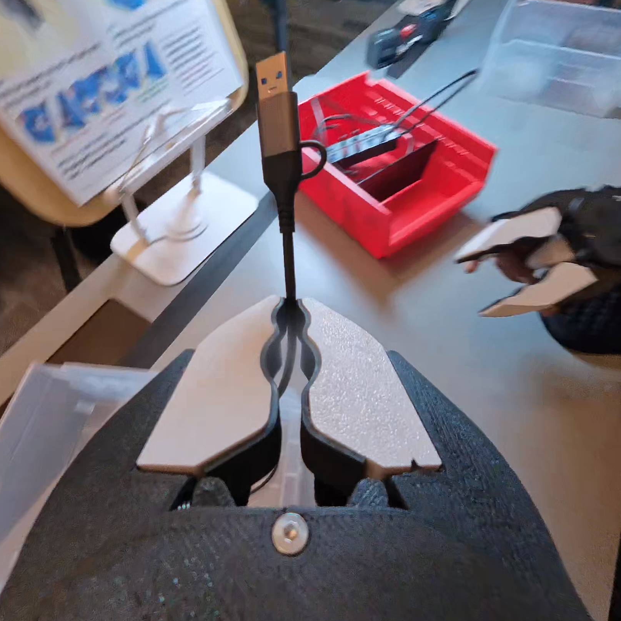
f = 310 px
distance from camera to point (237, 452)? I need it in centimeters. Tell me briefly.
The camera is separated from point (237, 452) by 6.4 centimeters.
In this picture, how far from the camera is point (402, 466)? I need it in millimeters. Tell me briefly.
Point (402, 466) appears at a camera distance of 64 millimeters.
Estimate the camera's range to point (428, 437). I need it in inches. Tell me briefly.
The distance between the lens and point (428, 437) is 2.8 inches.
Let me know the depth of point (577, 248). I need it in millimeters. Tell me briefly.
The estimated depth of point (577, 248) from the camera is 305 millimeters.
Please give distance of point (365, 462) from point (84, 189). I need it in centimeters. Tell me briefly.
The distance of point (365, 462) from point (84, 189) is about 40.4 centimeters.
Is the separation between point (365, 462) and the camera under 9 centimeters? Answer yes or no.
Yes
